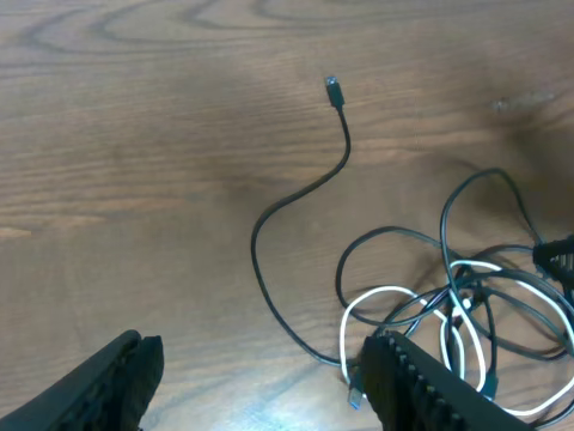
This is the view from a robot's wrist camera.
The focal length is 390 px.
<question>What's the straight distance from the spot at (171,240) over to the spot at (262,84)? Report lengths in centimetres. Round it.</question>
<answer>21 cm</answer>
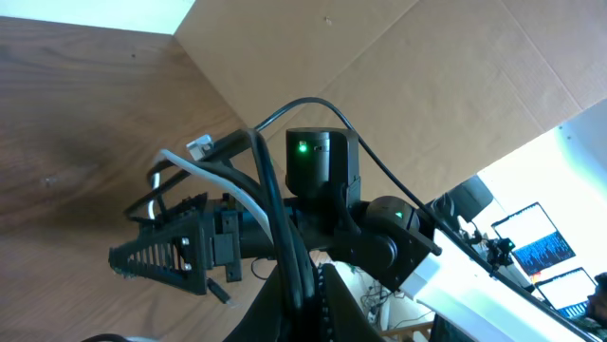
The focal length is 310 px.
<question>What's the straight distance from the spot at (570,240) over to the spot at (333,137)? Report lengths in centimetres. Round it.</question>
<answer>305 cm</answer>
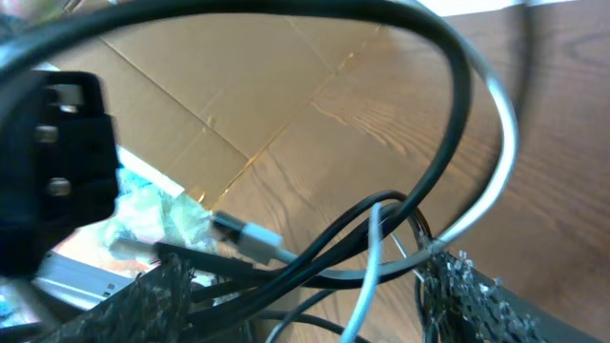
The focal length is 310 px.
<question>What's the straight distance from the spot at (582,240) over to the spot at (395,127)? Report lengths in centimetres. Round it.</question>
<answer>35 cm</answer>
